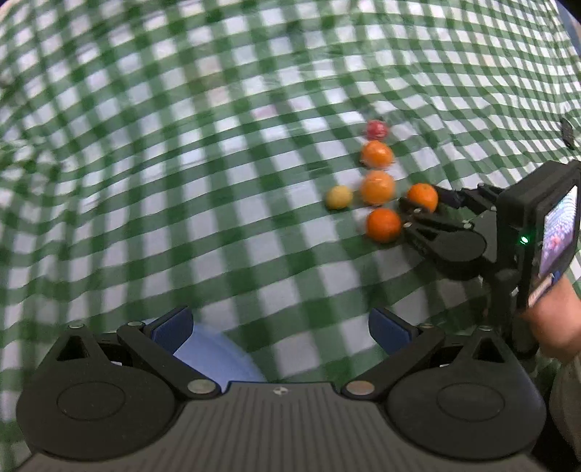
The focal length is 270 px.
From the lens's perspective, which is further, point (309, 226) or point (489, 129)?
point (489, 129)

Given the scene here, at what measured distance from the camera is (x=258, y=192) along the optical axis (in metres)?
0.316

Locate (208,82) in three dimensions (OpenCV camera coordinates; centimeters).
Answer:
(-12.1, -26.2, 37.3)

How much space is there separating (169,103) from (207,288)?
12.51 inches

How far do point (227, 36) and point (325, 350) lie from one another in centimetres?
46.1

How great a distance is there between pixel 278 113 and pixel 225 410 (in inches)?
16.32

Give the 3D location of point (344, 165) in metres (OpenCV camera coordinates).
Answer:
(0.078, -0.097, 0.326)

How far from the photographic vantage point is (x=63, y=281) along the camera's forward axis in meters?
0.267

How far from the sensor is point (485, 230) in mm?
176

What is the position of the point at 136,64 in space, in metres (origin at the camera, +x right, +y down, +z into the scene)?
(-0.237, -0.289, 0.320)

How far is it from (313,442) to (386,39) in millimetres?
562

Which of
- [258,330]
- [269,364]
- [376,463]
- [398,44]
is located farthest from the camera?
[398,44]

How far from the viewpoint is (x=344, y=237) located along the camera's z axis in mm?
278

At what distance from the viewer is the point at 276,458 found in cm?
3.8

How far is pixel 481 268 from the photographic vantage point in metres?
0.160

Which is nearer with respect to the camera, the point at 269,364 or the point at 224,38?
the point at 269,364

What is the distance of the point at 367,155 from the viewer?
0.309m

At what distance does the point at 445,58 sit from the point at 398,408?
611 mm

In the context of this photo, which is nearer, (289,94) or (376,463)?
(376,463)

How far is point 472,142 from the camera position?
1.077ft

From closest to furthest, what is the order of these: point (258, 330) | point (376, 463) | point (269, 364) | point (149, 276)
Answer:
1. point (376, 463)
2. point (269, 364)
3. point (258, 330)
4. point (149, 276)

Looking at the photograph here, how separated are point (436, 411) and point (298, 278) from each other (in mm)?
207

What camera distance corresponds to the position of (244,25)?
331 mm
